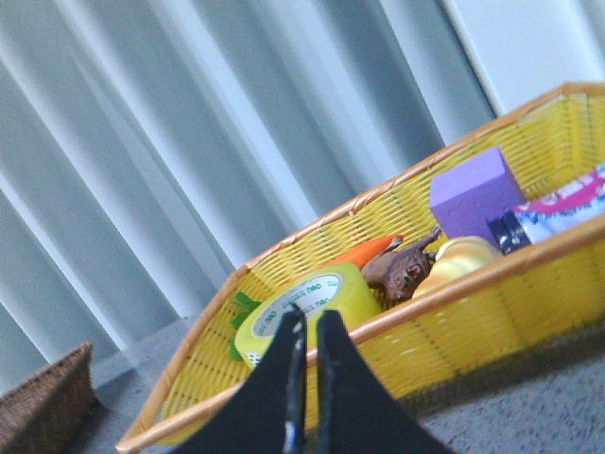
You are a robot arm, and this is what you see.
Operator: Pushing the tape over toward the purple block near column 471, row 194: left or right, camera view?
Robot: right
Operator: Suppose a straight sweep across the picture passes the tape and then the purple block near column 471, row 194. Does it end on the right or left side?
Robot: right
Operator: If the picture stays fixed, which way must the frame move to put the yellow basket near column 543, row 290 in the centre, left or right?
Robot: right
Operator: Which half of the photo could you skip when looking for the part of the yellow basket near column 543, row 290, left or right?
Robot: left
